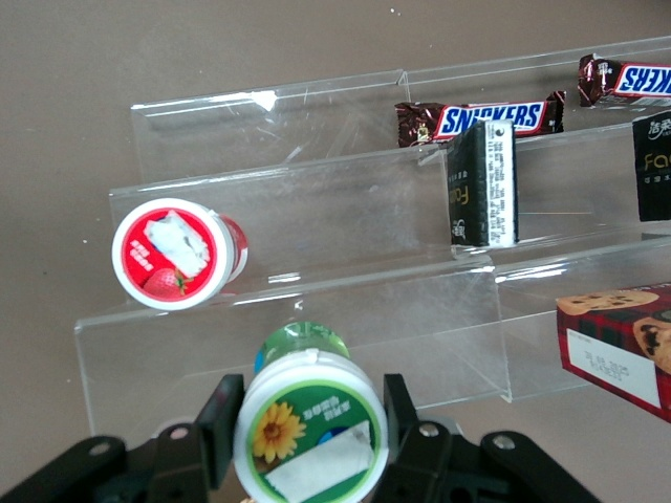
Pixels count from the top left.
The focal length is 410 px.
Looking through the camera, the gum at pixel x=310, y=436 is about 13.3cm away.
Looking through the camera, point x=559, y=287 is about 23.4cm away.
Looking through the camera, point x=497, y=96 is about 38.3cm away.
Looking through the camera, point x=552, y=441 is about 38.9cm away.
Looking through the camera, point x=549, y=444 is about 38.9cm away.
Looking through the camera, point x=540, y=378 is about 23.6cm away.
